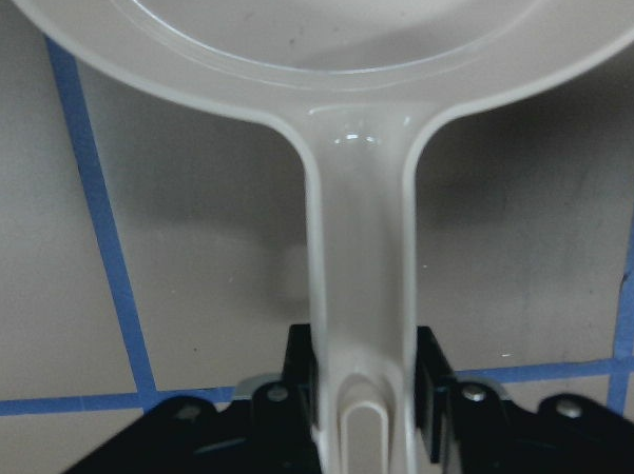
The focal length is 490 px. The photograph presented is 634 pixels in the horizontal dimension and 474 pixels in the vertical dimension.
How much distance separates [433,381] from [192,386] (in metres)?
0.161

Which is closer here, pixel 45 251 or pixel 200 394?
pixel 45 251

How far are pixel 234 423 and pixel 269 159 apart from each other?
0.126 metres

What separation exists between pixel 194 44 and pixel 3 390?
0.199m

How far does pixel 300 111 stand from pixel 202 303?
115mm

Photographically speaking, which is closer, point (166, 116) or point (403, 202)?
point (403, 202)

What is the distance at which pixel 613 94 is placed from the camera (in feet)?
0.643

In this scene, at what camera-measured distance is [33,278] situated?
22.9 centimetres

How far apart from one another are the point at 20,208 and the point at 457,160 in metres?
0.190

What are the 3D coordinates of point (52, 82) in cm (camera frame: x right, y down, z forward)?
(-10.5, -6.2, 19.7)

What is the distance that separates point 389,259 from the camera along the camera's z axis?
0.156 meters

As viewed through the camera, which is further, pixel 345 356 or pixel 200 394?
pixel 200 394

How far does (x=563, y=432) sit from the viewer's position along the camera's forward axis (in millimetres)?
99

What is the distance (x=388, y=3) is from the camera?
18.1cm

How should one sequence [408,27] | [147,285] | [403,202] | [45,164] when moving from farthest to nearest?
[147,285] → [45,164] → [408,27] → [403,202]

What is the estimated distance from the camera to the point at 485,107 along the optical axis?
140mm

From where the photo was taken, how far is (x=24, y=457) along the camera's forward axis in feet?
0.884

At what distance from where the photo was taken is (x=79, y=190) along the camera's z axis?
0.701 ft

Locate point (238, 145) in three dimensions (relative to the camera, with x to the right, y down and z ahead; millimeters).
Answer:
(-32, -38, 206)

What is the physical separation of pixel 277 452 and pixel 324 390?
6.9 cm

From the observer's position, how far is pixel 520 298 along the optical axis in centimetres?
23.1

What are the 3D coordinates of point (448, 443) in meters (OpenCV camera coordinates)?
(0.028, 0.045, 0.106)

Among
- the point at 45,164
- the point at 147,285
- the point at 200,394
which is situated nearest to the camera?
the point at 45,164
